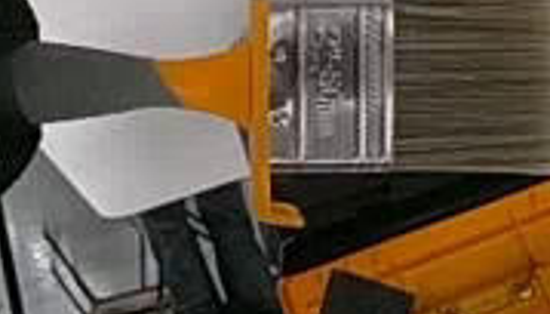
- So how far is the spot at (x=84, y=152) from the paintbrush at (x=493, y=78)?
(a) 263mm
(b) 443mm
(c) 1254mm
(d) 745mm
- b
- So how far is the orange collar at (x=259, y=100) from the spot at (x=293, y=140)?
(a) 28mm
(b) 15mm
- b
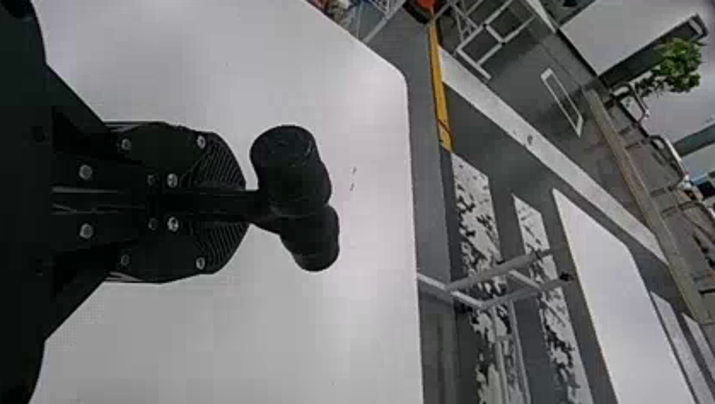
- So how far is the spot at (x=651, y=292) from the spot at (x=511, y=285)?
(a) 1912mm
(b) 2923mm
(c) 818mm
(d) 1251mm
- b
- So how far is the spot at (x=668, y=70) from the spot at (x=686, y=45)?
(a) 455mm
(b) 1614mm
(c) 857mm
- a
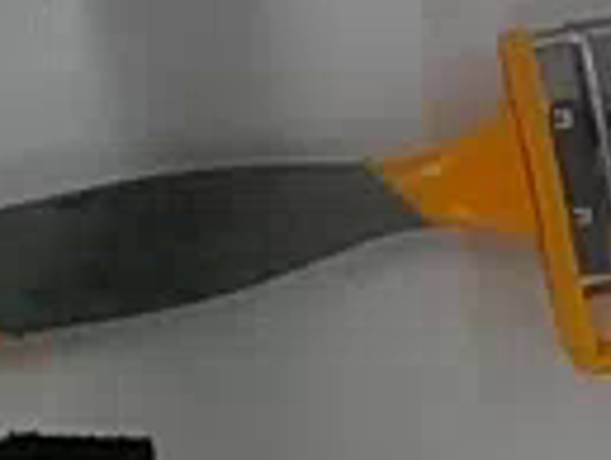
- So how far is the brush at (x=187, y=253) from the spot at (x=594, y=11)?
(a) 183mm
(b) 87mm
- b
- So how far is the spot at (x=528, y=201) from the spot at (x=196, y=125)?
(a) 38mm
(b) 22mm
(c) 65mm
- c
